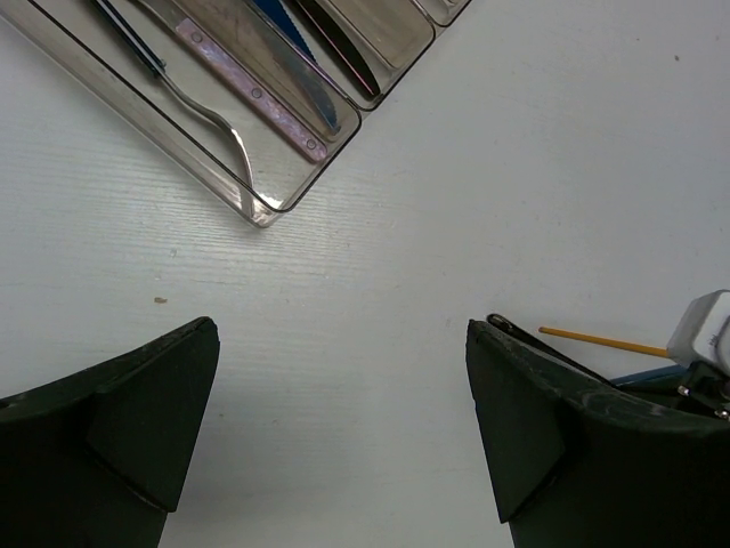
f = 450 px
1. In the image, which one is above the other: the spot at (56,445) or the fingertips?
the fingertips
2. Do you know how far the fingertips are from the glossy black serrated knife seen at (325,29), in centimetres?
24.6
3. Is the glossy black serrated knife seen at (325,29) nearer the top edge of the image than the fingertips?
yes
